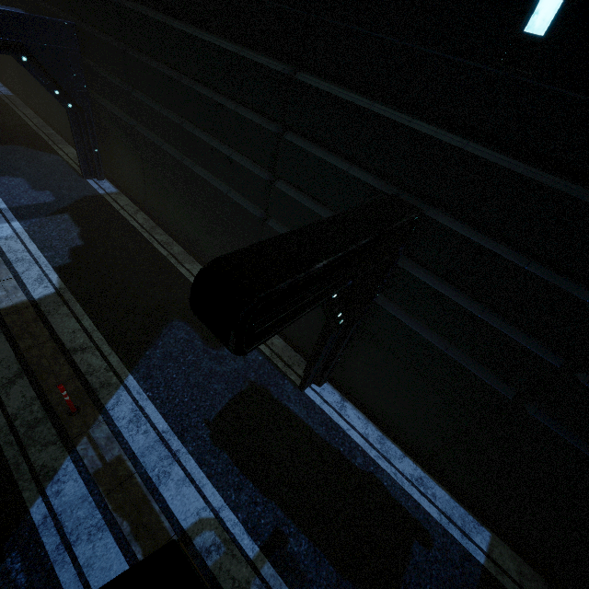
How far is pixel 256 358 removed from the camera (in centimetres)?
770

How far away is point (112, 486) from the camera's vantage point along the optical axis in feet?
16.7

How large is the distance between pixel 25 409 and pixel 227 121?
278 inches

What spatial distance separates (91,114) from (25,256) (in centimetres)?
590

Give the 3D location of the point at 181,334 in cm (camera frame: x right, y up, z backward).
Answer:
(-294, -105, -769)

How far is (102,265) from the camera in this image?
8773 mm

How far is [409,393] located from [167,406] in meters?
5.17

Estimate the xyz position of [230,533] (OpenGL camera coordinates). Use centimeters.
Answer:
(-109, -409, -504)

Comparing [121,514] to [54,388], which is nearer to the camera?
[121,514]

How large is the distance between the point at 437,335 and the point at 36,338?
8532 millimetres

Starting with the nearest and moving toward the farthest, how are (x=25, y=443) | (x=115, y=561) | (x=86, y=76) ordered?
(x=115, y=561) → (x=25, y=443) → (x=86, y=76)

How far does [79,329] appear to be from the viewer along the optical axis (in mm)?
7117

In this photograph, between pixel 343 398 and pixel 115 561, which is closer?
pixel 115 561

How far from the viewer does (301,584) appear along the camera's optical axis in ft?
15.7

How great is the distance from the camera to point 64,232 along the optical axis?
9414 millimetres

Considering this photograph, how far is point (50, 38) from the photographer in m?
8.84

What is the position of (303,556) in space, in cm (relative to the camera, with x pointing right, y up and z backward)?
(15, -449, -505)

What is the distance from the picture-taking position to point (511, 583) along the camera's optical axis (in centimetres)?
547

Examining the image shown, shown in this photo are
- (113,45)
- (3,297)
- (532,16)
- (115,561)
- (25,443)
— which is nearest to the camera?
(532,16)

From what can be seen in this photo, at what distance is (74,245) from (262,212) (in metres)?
6.43

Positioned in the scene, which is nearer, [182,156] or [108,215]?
[182,156]

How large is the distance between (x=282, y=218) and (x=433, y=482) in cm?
667

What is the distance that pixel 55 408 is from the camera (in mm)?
5758
